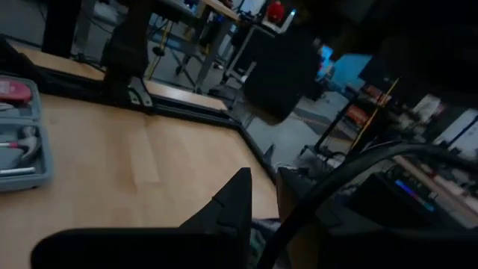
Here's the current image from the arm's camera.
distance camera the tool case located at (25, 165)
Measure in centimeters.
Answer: 32.3
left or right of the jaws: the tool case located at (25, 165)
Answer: left
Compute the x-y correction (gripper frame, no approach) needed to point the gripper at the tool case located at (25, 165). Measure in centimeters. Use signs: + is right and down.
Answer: (-30.1, 9.5)
